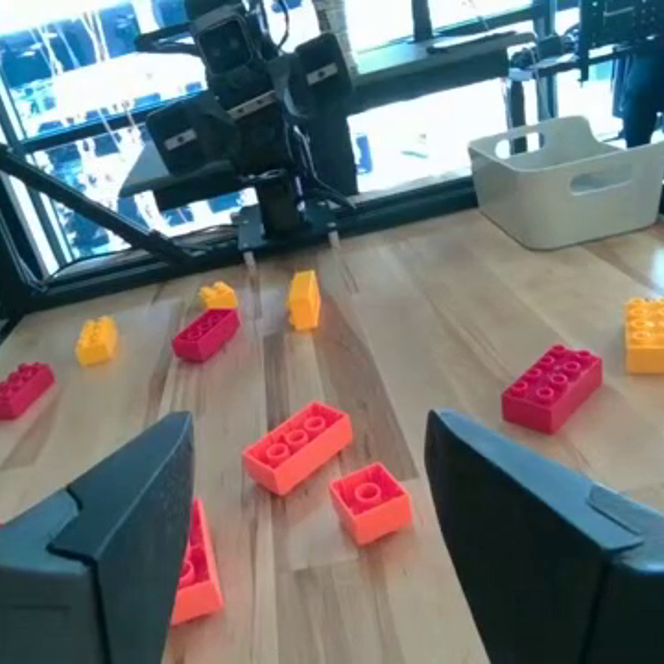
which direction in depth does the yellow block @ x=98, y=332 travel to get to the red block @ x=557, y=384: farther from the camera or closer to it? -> closer
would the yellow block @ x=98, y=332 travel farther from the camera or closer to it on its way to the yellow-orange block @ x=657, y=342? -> closer
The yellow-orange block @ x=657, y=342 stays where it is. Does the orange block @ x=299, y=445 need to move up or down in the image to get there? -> up
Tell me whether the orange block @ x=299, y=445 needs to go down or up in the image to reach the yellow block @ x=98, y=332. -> up
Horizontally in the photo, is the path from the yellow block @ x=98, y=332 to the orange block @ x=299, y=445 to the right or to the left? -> right
